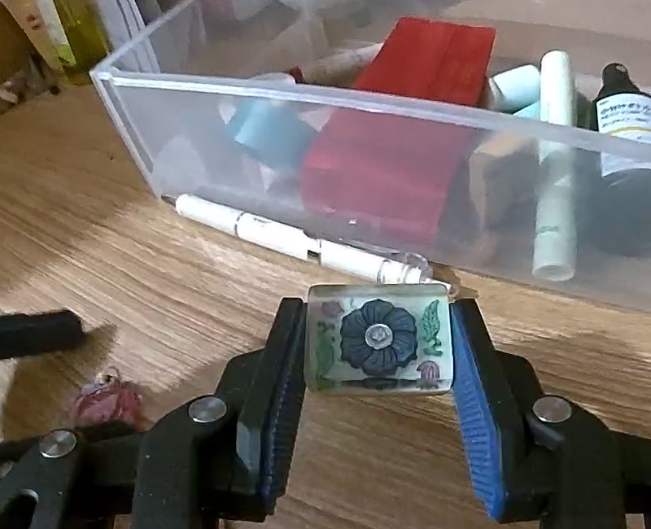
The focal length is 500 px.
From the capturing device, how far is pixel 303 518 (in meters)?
0.141

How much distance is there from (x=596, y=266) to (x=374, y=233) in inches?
3.22

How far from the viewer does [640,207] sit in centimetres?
11.7

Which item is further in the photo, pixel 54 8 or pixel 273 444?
pixel 54 8

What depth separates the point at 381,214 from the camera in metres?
0.176

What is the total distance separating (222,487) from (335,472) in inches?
3.32

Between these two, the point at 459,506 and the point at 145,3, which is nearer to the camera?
the point at 459,506

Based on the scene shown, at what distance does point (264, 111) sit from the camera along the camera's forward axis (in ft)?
0.514

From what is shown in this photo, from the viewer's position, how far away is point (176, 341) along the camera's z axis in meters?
0.192

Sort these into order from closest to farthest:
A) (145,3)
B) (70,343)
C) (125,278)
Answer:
(70,343)
(125,278)
(145,3)

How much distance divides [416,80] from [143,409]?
0.590ft

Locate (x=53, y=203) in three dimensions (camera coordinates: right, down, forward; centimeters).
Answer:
(-16.4, -3.1, 26.8)

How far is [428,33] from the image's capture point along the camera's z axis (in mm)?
238

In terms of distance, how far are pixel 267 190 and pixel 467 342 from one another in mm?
118

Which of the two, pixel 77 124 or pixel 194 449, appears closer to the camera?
pixel 194 449

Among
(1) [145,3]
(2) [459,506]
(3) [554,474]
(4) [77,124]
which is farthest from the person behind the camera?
(4) [77,124]

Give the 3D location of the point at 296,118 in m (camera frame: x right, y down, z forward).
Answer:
(-0.009, -0.045, 0.153)

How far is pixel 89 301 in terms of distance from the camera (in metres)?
0.214

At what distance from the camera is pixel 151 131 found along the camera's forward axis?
0.200 m

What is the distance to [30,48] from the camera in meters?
0.429

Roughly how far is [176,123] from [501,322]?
5.65 inches

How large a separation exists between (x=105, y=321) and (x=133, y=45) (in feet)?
0.396

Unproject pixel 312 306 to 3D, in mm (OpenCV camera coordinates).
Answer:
(-3, 10, 125)
